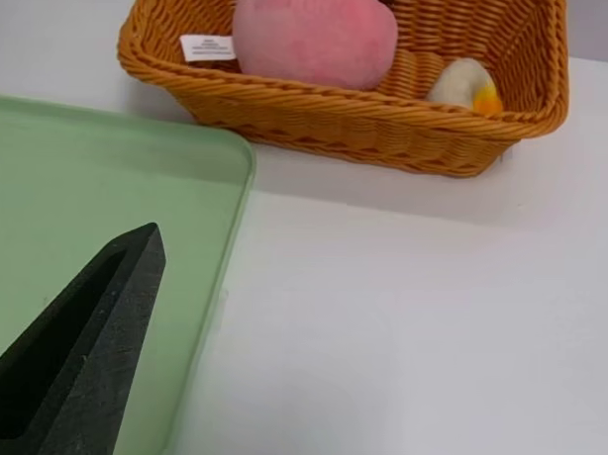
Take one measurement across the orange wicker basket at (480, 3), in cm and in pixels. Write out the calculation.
Actual span ≈ 29.7 cm
Edges: (131, 12), (566, 77)
Span in pixels = √((566 - 131)² + (77 - 12)²) = 440 px
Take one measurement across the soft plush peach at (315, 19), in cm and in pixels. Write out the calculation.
Actual span ≈ 11.7 cm
Edges: (236, 8), (396, 32)
Span in pixels = √((396 - 236)² + (32 - 8)²) = 162 px
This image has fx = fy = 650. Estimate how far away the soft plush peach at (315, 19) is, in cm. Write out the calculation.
Distance = focal length · actual span / span in pixels = 650 · 11.7 / 162 = 46.9 cm
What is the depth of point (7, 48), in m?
0.543
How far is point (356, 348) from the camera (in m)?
0.407
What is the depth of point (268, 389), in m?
0.387
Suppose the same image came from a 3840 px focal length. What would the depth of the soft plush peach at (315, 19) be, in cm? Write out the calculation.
Distance = focal length · actual span / span in pixels = 3840 · 11.7 / 162 = 277.3 cm
